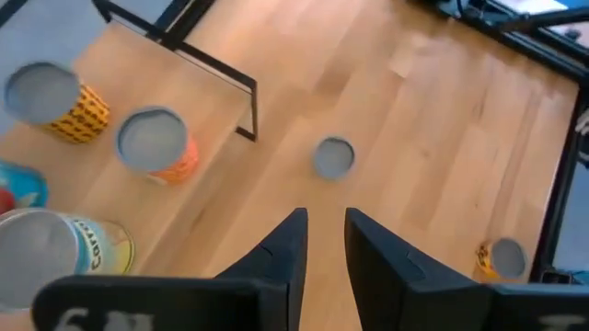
How far laterally do the gripper fingers have to travel to be aligned with the blue can at 23,182?
(1) 0.262 m to the right
(2) 0.262 m to the left
=> (2) 0.262 m to the left
I need the approach-axis distance from the fingertips to the orange-patterned can at 156,143.
(1) 0.167 m
(2) 0.357 m
=> (1) 0.167 m
Suppose you drive the end effector forward by 0.3 m. Would you still come up short of the blue can at 23,182?
(1) No
(2) Yes
=> (1) No
Does the end effector need a leftward or rightward shift to align with the orange-patterned can at 156,143?
(1) left
(2) right
=> (1) left
